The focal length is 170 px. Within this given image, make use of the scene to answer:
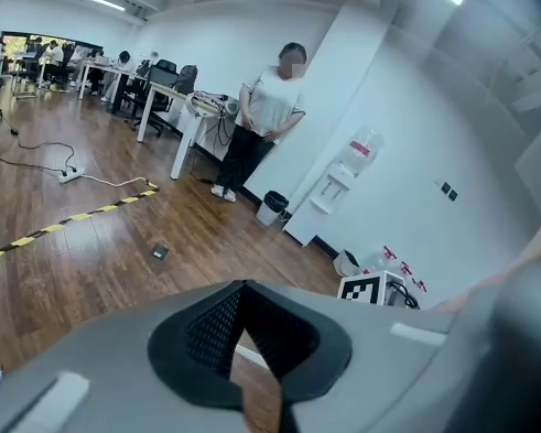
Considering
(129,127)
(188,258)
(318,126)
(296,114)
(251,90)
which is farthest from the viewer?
(129,127)

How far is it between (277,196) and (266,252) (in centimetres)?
62.0

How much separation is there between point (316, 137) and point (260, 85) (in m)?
0.710

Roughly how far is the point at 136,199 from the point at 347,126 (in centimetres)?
201.3

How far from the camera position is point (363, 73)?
1.194 meters

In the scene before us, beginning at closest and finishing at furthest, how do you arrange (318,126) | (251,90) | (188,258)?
1. (188,258)
2. (251,90)
3. (318,126)

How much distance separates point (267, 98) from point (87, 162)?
62.66 inches

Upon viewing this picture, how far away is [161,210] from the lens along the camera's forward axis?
1007 mm

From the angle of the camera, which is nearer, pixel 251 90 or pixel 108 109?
pixel 251 90

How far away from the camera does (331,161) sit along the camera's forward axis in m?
1.636

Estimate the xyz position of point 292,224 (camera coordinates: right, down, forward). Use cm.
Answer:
(23.1, 8.1, 175.6)

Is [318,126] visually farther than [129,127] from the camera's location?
No

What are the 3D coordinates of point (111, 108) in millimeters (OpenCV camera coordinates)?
(-2773, -1930, 1776)

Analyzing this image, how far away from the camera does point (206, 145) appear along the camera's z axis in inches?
88.87

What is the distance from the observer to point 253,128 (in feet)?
4.235

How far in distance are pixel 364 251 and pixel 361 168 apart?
0.885 metres

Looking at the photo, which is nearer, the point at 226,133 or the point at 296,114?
the point at 296,114

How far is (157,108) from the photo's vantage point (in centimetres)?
177.2

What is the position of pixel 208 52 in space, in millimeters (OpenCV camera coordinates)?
(-817, -2458, 1690)

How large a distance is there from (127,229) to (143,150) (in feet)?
4.154

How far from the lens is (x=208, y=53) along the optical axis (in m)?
1.696

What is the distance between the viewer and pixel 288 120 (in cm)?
132.1

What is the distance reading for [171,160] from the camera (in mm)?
1636
